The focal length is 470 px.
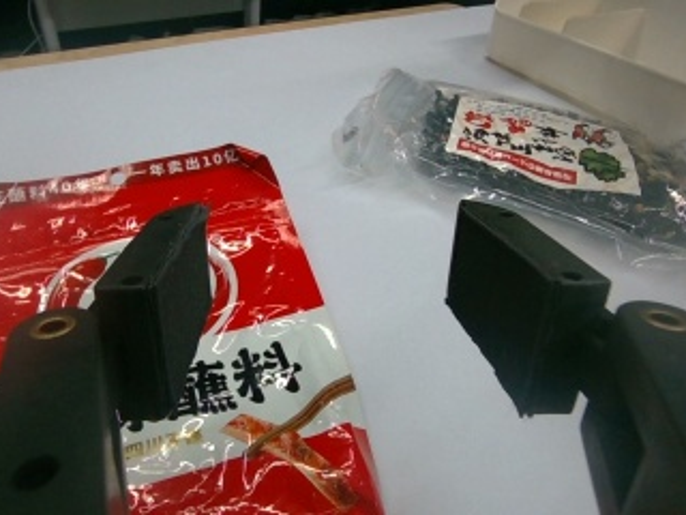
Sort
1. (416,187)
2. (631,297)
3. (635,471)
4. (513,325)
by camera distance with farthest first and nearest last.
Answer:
(416,187), (631,297), (513,325), (635,471)

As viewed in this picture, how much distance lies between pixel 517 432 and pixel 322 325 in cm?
9.1

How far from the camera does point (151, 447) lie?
154 mm

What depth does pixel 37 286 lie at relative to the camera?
0.195m

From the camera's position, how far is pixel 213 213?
9.09 inches

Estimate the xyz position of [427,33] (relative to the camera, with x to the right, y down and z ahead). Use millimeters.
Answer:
(100, -269, 568)

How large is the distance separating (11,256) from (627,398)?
0.765 ft

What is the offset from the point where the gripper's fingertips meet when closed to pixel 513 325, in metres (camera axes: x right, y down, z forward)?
(0.037, 0.017, -0.017)

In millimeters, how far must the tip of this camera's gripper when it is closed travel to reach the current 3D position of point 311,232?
159

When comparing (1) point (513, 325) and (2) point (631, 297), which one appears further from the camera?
(2) point (631, 297)

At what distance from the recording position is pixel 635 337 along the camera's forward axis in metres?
0.073

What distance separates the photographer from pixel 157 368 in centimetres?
7.6

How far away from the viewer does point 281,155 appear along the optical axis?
321 mm

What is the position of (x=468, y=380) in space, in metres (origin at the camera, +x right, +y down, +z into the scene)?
(0.055, 0.054, 0.210)

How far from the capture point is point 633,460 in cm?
6.6

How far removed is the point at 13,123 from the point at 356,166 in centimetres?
23.8

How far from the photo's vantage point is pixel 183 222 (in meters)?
0.096

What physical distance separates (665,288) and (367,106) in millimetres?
239

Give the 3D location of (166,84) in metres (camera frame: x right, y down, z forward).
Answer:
(-0.147, -0.143, 0.373)

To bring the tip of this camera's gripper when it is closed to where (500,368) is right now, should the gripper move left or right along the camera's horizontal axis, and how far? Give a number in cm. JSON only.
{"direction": "right", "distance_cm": 3.6}

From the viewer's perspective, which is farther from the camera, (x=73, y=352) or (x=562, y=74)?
(x=562, y=74)

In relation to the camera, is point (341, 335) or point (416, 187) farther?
point (416, 187)

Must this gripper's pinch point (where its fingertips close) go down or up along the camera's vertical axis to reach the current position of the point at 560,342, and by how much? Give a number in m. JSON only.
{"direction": "down", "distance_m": 0.019}

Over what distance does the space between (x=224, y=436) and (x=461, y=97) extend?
0.329 metres

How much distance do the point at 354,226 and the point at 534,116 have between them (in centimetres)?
18.6

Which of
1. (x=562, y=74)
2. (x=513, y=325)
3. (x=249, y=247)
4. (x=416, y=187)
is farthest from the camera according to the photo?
(x=562, y=74)

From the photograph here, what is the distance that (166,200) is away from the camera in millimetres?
228
